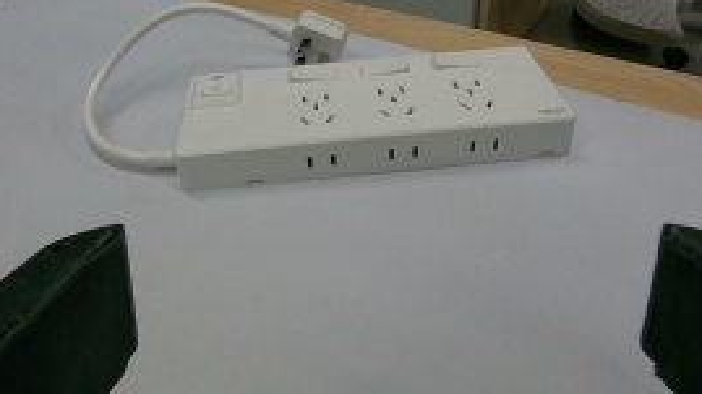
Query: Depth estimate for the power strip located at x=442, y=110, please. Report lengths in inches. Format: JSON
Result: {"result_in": 12.1}
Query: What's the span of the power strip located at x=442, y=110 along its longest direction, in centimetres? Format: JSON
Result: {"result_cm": 20.6}
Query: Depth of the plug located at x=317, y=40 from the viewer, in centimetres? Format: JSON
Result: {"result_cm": 37.6}
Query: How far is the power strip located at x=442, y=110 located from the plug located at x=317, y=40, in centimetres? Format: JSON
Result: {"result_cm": 11.4}
